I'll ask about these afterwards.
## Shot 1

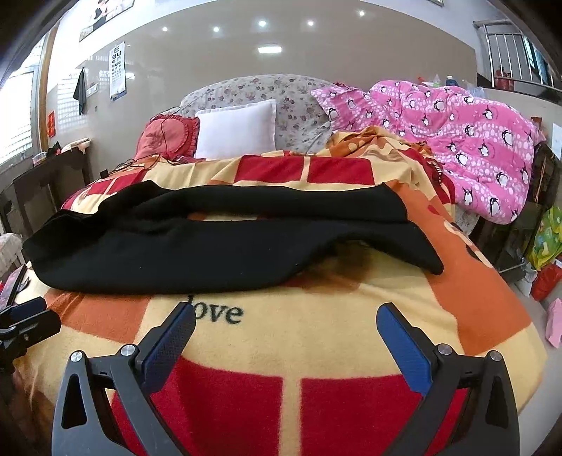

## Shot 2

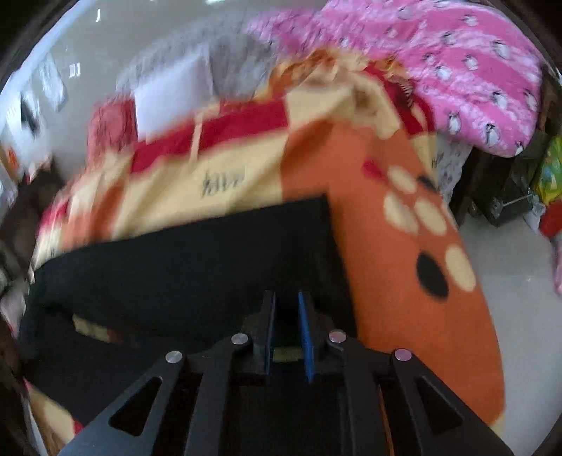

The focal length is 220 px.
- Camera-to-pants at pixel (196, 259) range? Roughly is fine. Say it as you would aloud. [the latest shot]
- six inches
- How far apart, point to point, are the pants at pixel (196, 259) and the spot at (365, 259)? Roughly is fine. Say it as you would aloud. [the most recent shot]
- five inches
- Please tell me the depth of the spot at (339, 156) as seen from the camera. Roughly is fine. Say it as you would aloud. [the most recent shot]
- eight inches
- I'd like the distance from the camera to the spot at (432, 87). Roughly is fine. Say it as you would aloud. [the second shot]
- thirteen inches
